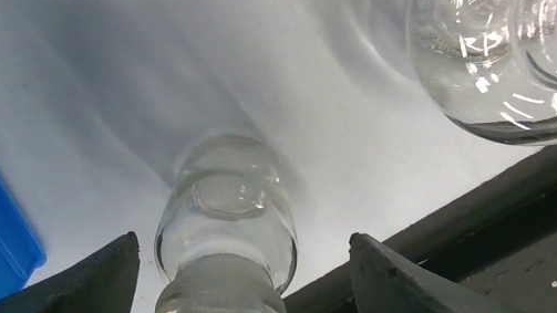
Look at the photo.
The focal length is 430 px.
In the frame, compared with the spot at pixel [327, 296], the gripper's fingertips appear higher.
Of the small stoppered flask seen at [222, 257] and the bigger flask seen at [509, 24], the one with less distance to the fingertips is the small stoppered flask.
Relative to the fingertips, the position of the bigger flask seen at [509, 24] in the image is higher.
